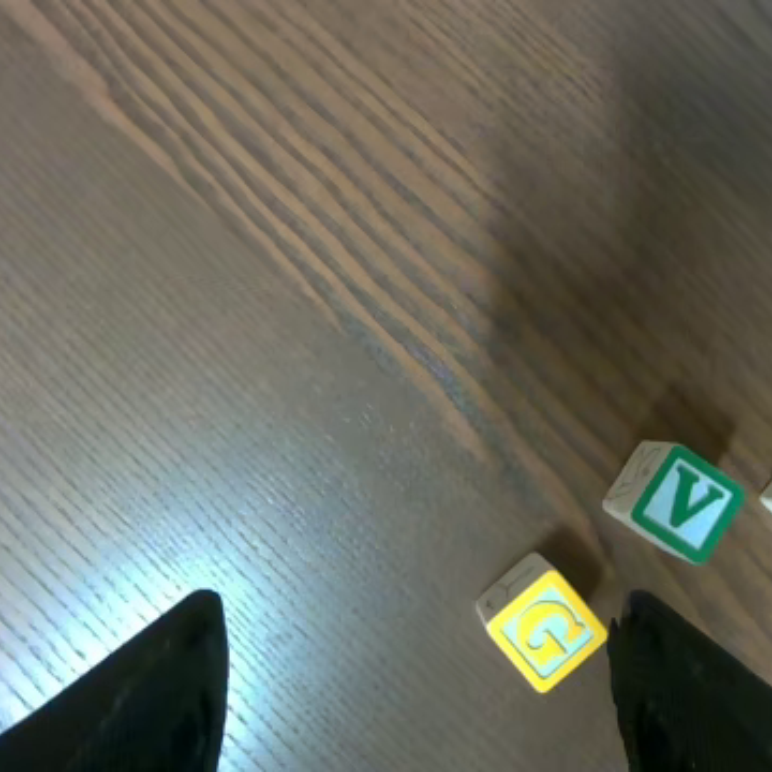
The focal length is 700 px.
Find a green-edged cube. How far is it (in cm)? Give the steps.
Location: (674, 496)
Edges: (626, 467), (724, 530)
Size in pixels = √((724 − 626)² + (530 − 467)²) = 117 px
Physical size ≈ 3.7 cm
Depth = focal length × physical size / size in pixels = 700 × 3.7 / 117 = 22.1 cm
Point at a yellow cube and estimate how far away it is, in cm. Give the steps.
Location: (545, 629)
Edges: (505, 651), (573, 593)
Size in pixels = √((573 − 505)² + (651 − 593)²) = 89 px
Physical size ≈ 2.9 cm
Depth = focal length × physical size / size in pixels = 700 × 2.9 / 89 = 22.8 cm
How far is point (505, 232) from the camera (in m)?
0.262
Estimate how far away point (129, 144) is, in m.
0.257
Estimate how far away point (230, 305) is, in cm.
25.6
